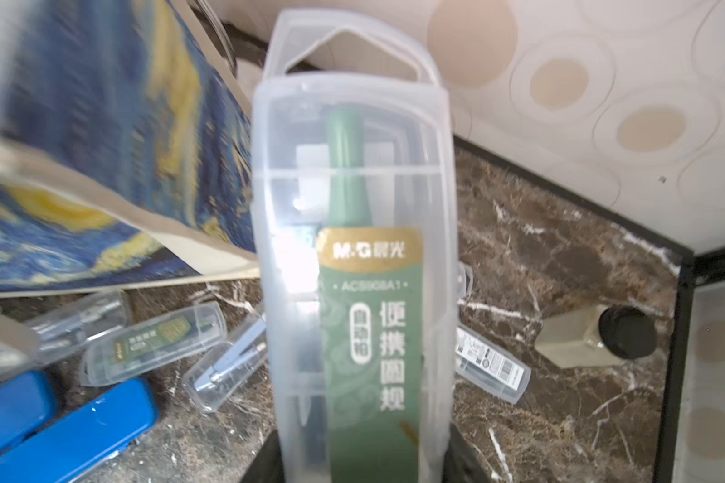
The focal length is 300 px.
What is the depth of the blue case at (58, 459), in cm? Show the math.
Actual size ~ 5.0 cm
Opposite edges: (41, 432), (71, 480)
Apparent size = sqrt((71 - 41)**2 + (480 - 432)**2) = 57 px
Distance from the camera = focal length * actual size / apparent size = 300 * 5.0 / 57 = 26.3 cm
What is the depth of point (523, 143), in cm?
42.4
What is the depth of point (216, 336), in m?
0.32
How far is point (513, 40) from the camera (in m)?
0.33
